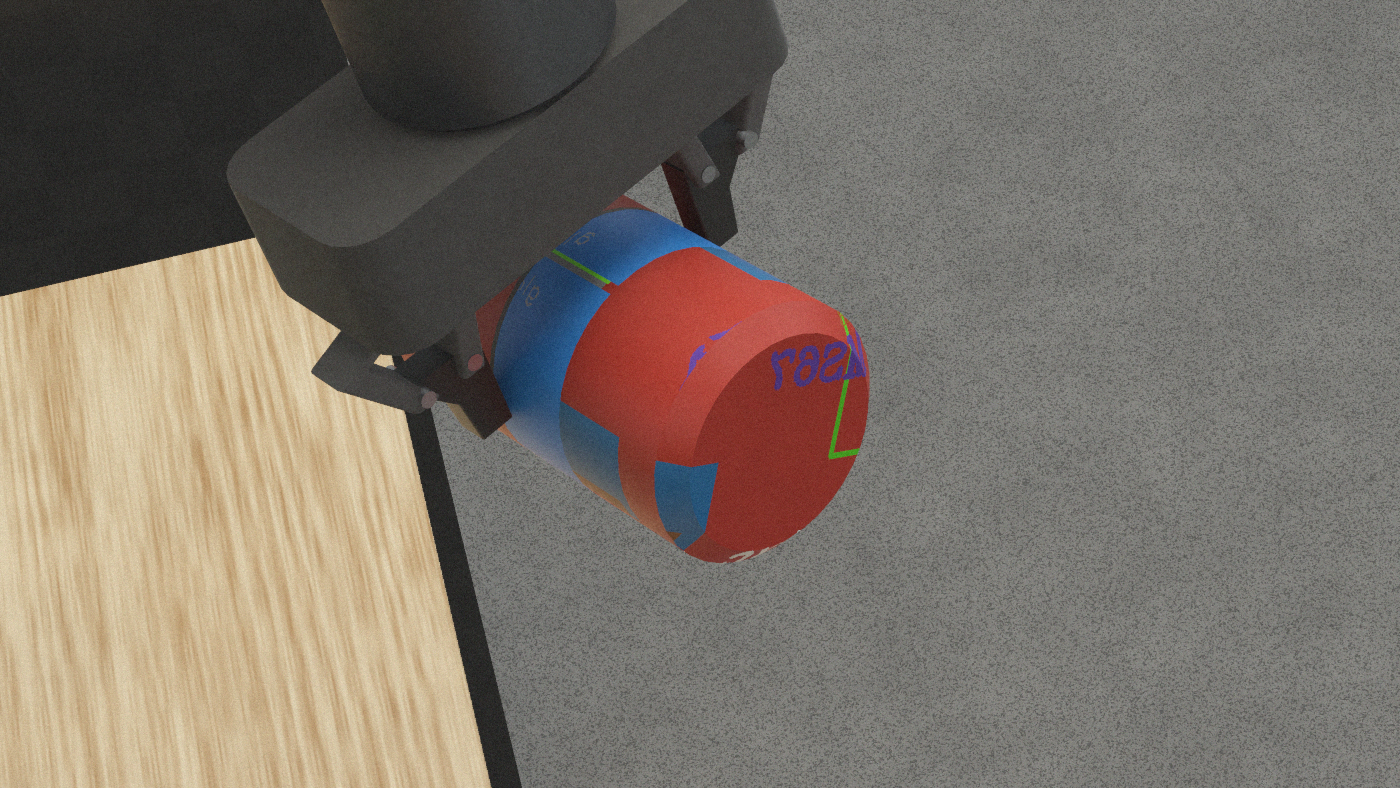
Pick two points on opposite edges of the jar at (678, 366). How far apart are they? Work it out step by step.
True size ≈ 6.8 cm
Endpoints: (596, 493), (747, 262)
Size in pixels = √((747 - 596)² + (493 - 262)²) = 276 px
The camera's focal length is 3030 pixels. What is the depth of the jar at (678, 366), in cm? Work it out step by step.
Depth = focal length × true size / size in pixels = 3030 × 6.8 / 276 = 74.7 cm
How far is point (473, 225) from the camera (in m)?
0.692
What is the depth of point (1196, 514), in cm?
192.1
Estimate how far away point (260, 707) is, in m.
1.071
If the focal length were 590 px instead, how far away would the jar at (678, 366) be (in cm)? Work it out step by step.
Depth = focal length × true size / size in pixels = 590 × 6.8 / 276 = 14.5 cm
